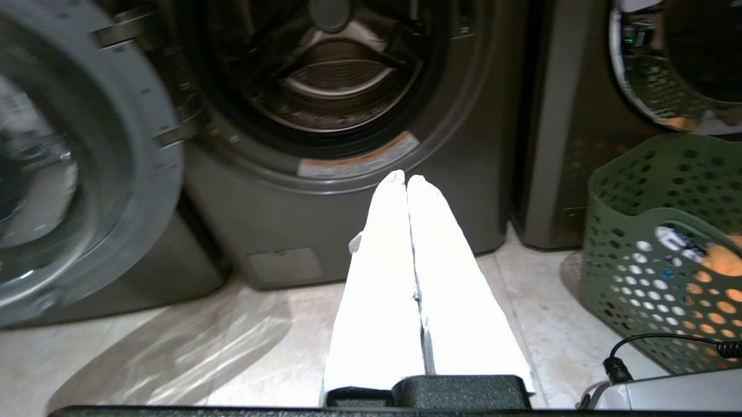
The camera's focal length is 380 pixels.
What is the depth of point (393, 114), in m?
0.729
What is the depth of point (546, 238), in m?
0.882
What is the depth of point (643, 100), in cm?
62.8
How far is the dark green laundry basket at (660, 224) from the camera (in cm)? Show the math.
True size: about 34.8 cm
Opposite edges: (660, 135), (660, 331)
Apparent size = 331 - 135 = 196 px
Depth = focal length * true size / apparent size = 380 * 34.8 / 196 = 67.5 cm
